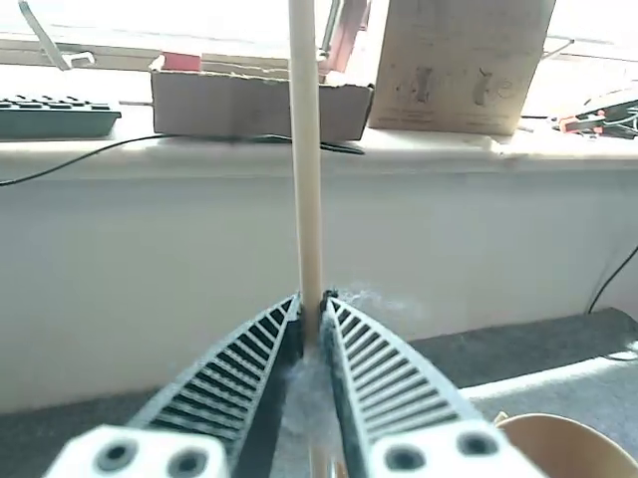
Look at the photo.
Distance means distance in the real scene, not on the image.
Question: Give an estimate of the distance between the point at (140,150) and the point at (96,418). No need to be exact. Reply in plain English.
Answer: Roughly 11 in in a straight line.

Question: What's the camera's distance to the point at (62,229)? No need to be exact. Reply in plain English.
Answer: Around 15 in.

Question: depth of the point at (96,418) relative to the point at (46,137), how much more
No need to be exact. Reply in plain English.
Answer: 4 in behind.

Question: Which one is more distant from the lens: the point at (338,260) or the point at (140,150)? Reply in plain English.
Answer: The point at (338,260) sits farther back.

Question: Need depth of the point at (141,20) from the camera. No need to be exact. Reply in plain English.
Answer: Close to 25 in.

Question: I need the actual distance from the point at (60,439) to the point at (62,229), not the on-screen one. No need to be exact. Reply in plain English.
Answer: About 8 in.

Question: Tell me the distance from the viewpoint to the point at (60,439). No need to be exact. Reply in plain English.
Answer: It's about 16 in away.

